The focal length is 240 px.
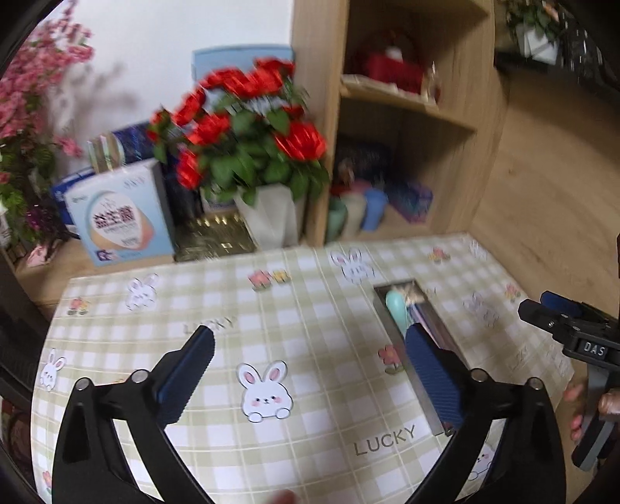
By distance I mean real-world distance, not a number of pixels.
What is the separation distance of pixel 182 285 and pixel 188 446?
0.311 m

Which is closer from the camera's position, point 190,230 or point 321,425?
point 321,425

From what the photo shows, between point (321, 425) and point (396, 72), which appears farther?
point (396, 72)

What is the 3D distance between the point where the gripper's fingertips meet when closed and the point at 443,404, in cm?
8.4

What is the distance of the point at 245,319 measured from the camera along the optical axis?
0.389m

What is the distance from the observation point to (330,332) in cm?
38.1

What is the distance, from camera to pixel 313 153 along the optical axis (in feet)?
1.127

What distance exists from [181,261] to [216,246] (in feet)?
0.330

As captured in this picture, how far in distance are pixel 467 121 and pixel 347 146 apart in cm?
35.2

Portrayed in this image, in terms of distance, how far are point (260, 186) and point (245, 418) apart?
1.229 feet

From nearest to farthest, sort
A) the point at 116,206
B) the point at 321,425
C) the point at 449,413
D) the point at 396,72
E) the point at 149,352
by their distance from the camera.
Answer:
the point at 449,413 < the point at 321,425 < the point at 149,352 < the point at 116,206 < the point at 396,72

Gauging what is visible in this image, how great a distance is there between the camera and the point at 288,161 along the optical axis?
380mm

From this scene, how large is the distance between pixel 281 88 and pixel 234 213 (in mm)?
478

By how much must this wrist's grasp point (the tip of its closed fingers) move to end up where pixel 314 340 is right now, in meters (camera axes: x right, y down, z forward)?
(0.010, 0.098, 0.238)

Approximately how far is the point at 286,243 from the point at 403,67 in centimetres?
59.8

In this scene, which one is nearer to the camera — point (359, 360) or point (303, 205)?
point (359, 360)

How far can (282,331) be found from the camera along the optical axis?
0.378m

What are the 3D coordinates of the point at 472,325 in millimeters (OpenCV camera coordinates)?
(338, 139, 393)

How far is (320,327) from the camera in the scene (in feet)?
1.279

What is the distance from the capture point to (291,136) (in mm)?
329

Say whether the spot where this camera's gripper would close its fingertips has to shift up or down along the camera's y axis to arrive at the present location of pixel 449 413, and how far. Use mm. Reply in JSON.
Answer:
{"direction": "down", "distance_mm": 21}

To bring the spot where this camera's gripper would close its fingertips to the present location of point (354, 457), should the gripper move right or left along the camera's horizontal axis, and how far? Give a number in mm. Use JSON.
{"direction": "right", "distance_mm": 59}

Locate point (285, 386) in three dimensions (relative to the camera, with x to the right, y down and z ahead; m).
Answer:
(-0.033, 0.182, 0.303)

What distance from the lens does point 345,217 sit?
59.3 centimetres

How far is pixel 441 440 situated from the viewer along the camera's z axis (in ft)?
0.745

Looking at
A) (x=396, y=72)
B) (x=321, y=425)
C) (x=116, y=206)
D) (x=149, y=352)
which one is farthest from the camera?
(x=396, y=72)

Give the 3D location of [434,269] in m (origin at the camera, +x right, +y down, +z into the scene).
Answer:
(0.310, 0.029, 0.527)
